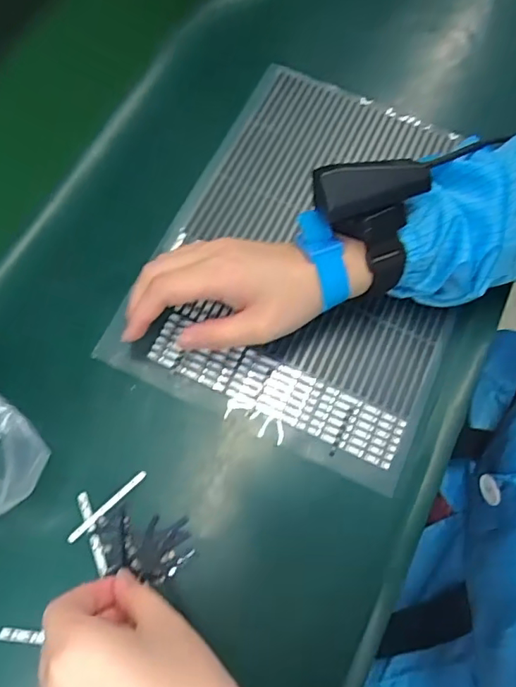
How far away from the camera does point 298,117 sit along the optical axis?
469 mm

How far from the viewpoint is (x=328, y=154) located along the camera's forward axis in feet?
1.54

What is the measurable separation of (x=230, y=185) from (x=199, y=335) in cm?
15.2

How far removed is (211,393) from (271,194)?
0.17m

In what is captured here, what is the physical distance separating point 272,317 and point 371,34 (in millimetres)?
472

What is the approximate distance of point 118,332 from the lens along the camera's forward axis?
0.39m

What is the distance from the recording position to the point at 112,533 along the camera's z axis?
0.35m

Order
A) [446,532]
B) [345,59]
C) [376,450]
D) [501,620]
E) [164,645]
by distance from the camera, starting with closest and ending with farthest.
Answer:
[164,645] < [501,620] < [376,450] < [446,532] < [345,59]

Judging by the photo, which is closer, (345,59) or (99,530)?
(99,530)

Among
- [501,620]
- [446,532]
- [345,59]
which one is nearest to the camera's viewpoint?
[501,620]

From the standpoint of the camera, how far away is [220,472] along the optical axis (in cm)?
36.8

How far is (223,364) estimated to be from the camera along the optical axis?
1.276 feet

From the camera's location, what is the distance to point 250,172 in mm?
448

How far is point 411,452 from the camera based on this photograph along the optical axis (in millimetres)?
373

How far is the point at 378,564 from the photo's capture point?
35.9 cm

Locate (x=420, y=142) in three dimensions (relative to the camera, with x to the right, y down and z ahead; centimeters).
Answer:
(14.1, -17.5, 46.9)

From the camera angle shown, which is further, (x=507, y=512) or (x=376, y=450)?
(x=376, y=450)

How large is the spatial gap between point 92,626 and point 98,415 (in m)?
0.15

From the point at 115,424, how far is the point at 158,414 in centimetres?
3.0

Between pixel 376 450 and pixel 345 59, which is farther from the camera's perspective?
pixel 345 59

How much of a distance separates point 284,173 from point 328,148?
2.05 inches

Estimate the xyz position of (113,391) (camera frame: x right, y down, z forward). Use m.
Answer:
(-0.101, 0.034, 0.379)

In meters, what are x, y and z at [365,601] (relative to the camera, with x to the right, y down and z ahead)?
(0.070, 0.169, 0.354)
